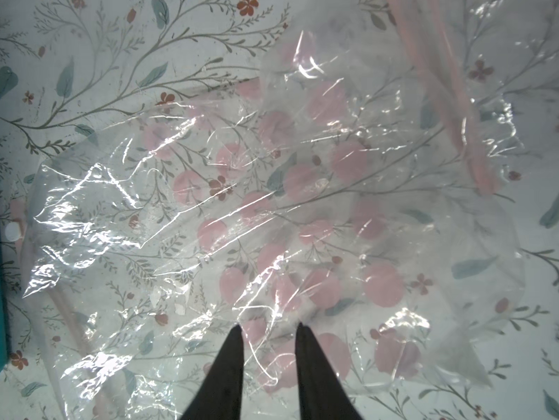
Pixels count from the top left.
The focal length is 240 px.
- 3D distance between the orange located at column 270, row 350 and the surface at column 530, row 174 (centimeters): not in frame
- zip-top bag (x, y): column 274, row 203
